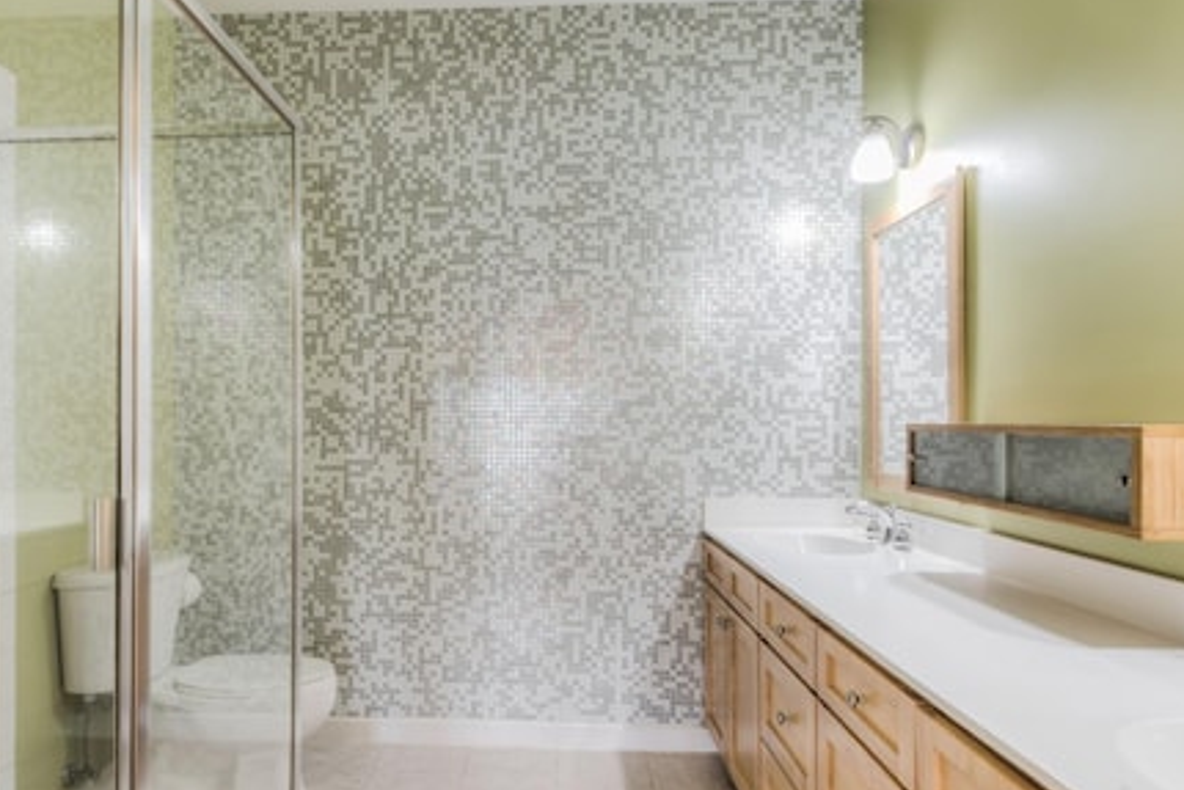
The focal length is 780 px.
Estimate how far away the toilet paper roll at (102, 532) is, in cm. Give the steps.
Edges: (102, 495), (102, 570)
Real span ≈ 13.9 cm
Apparent span = 570 - 495 = 75 px
Depth = focal length · real span / apparent span = 780 · 13.9 / 75 = 144.6 cm
